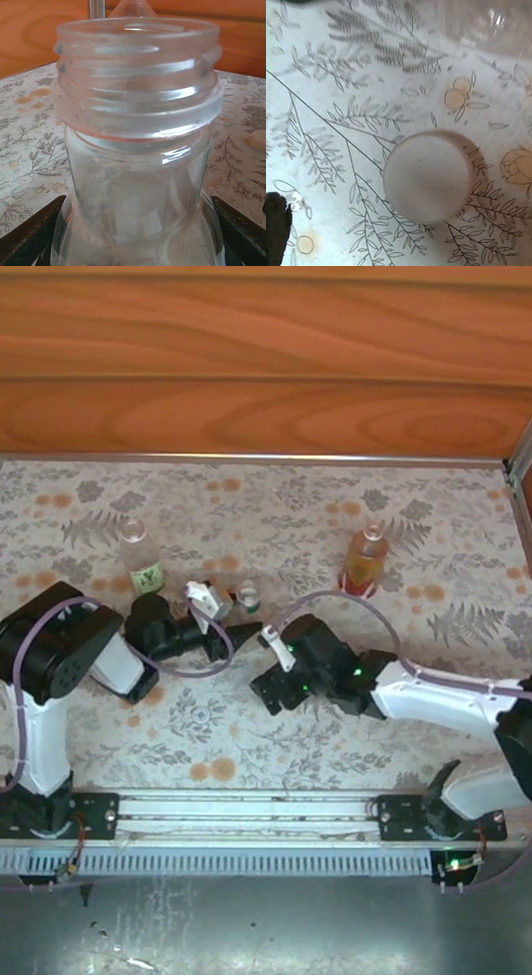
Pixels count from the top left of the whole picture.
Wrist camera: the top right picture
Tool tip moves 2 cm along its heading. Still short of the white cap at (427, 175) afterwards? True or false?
true

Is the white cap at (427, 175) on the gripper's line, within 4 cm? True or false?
true

